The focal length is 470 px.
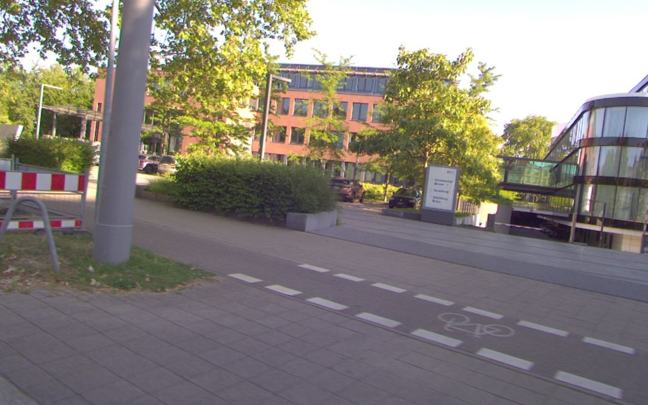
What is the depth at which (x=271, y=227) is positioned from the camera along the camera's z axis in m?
12.7

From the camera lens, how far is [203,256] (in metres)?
7.79

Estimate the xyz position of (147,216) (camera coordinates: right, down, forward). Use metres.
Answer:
(-4.49, 0.34, 12.40)

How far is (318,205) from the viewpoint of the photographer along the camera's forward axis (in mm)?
12955

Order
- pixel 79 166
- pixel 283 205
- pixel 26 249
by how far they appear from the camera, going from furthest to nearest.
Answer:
pixel 79 166 > pixel 283 205 > pixel 26 249

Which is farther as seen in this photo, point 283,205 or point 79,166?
point 79,166

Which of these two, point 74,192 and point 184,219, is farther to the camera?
point 184,219

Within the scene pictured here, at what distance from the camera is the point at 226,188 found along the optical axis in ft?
44.5

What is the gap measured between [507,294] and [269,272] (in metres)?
3.65

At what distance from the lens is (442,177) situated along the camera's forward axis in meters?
20.1

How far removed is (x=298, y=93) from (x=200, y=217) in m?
52.9

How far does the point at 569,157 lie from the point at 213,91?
52.3 m

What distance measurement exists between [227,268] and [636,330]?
18.3 ft

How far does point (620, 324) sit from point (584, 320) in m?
0.46

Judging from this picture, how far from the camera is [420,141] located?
2111 centimetres

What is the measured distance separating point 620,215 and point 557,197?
21079 mm

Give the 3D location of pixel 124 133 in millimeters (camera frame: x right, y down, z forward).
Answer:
(-2511, -840, 6137)

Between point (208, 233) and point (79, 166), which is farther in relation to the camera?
point (79, 166)

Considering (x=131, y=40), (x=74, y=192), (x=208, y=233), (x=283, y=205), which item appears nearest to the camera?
(x=131, y=40)

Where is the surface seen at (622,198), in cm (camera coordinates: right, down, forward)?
(2891, -37, 4387)

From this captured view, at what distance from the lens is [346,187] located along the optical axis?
32.9 meters

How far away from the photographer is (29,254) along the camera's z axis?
6.54m

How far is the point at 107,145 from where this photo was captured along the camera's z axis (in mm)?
7621
